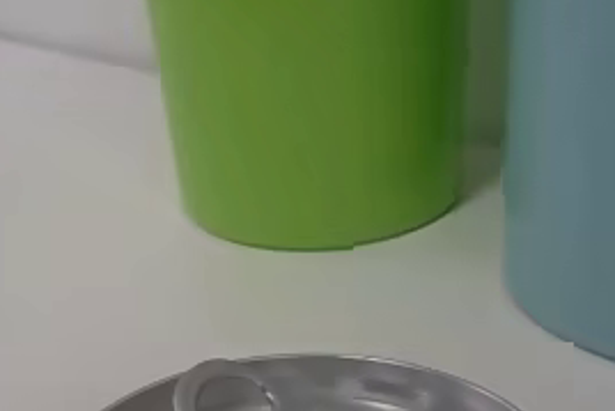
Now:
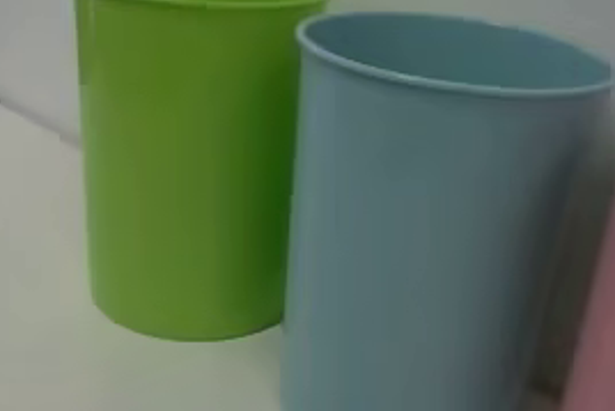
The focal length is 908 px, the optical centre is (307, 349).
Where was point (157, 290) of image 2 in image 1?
[300, 179]
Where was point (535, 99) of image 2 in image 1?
out of view
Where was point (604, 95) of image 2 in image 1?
out of view
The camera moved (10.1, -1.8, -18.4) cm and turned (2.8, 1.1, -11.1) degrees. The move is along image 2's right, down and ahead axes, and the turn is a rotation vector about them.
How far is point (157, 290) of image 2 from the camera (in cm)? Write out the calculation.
Same point in image 1: (300, 179)
Lens distortion: small
Corrected for the turn = (300, 179) rotated by (-2.8, -1.1, 11.1) degrees = (311, 224)
Shift in x = 311 - 157 = 154 px
Pixels from centre = 311 - 307 = 4 px
Depth = (focal length * move right - pixels from centre * move ahead) / shift = (908 * 10.1 - 4 * (-18.4)) / 154 = (9170.8 - (-73.6)) / 154 = 9244.4 / 154 = 60.0 cm
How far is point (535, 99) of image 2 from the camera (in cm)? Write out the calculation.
Same point in image 1: out of view, so can't triangulate
Depth: about 39.7 cm
